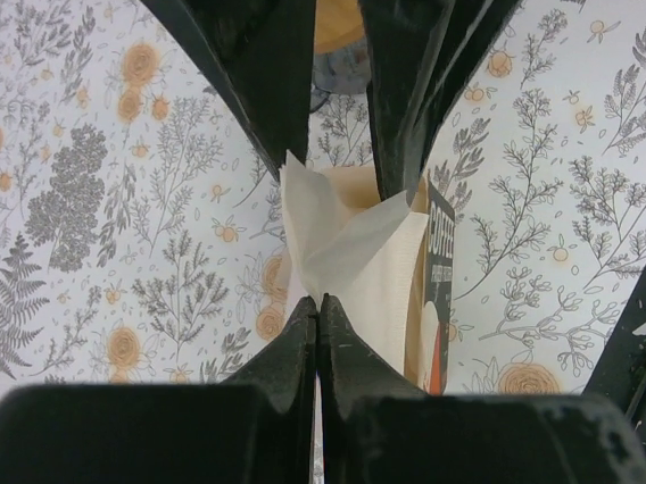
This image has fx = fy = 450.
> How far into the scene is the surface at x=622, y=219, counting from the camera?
29.1 centimetres
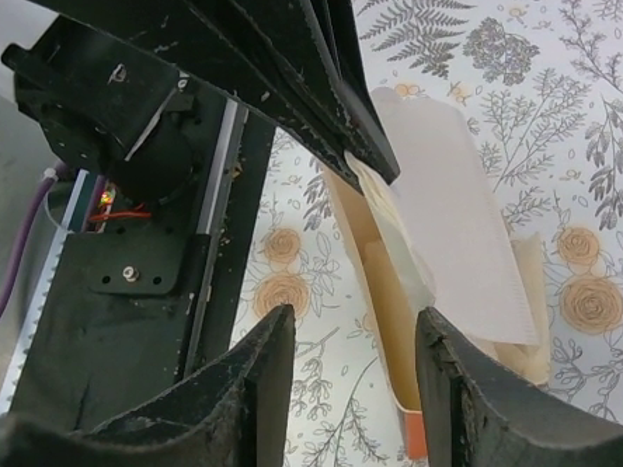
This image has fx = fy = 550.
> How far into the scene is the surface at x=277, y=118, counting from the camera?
14.3 centimetres
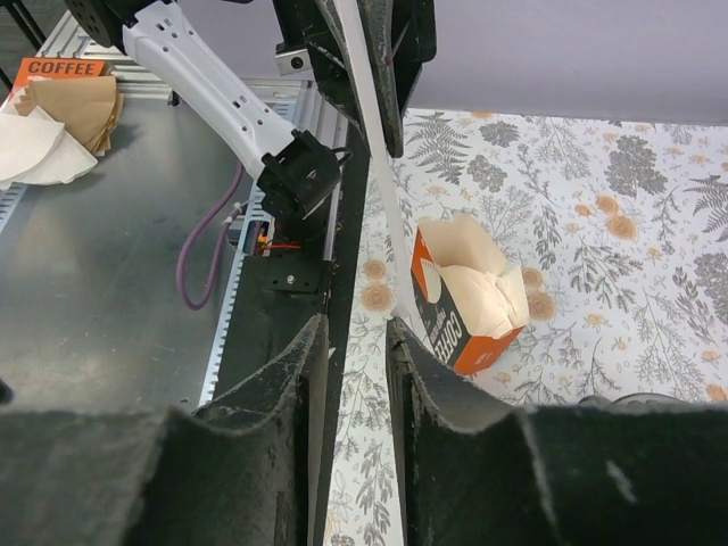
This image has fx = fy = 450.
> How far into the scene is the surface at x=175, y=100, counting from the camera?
74.1 centimetres
